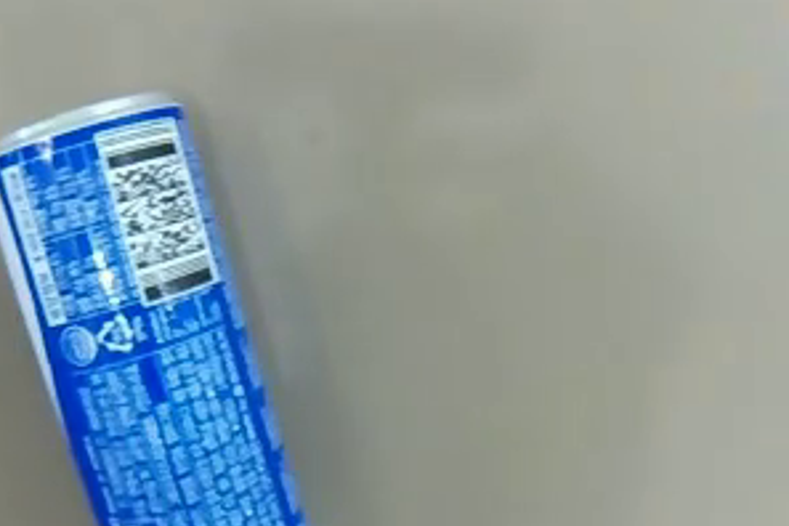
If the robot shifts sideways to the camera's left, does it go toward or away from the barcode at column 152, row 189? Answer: toward
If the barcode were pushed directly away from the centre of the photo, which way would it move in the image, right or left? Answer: left
